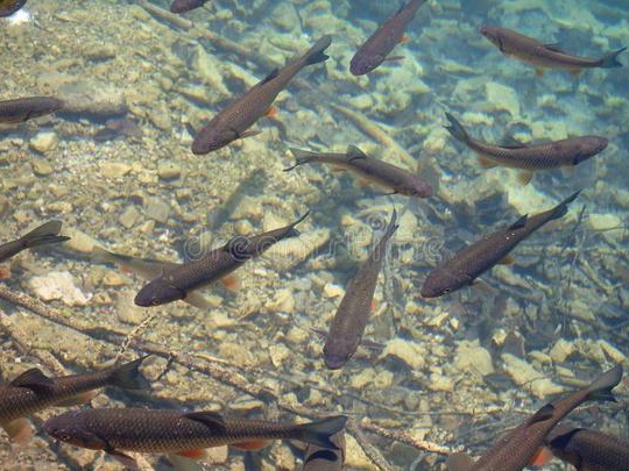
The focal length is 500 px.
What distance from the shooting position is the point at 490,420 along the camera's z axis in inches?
233

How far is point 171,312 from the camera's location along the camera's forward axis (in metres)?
5.64

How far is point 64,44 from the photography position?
8.25 meters

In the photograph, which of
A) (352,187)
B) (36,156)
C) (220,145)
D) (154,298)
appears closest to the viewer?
(154,298)

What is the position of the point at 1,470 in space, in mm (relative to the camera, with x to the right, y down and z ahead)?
(-2254, 1696, 3628)

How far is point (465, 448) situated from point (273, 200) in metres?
4.18

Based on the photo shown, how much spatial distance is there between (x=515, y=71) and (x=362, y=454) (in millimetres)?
13615

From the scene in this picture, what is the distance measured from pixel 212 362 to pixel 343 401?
1.58 meters

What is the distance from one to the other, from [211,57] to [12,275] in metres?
6.00

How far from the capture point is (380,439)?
5.25m

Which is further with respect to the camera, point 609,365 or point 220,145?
point 609,365

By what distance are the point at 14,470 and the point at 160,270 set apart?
1941mm

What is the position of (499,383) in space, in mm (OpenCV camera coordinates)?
(2406, 1928, 6484)

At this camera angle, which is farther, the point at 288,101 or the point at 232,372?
the point at 288,101

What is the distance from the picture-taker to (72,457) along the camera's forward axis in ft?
12.7

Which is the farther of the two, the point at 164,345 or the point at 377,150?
the point at 377,150

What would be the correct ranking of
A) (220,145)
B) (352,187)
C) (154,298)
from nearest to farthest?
(154,298), (220,145), (352,187)

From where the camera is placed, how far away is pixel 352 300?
4.84 metres

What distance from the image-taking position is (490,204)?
8.40m

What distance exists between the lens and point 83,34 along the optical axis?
8617 mm

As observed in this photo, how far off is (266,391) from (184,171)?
12.0ft

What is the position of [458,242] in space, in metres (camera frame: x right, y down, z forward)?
(2.33, 0.11, 8.07)

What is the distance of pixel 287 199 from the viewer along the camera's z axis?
769cm
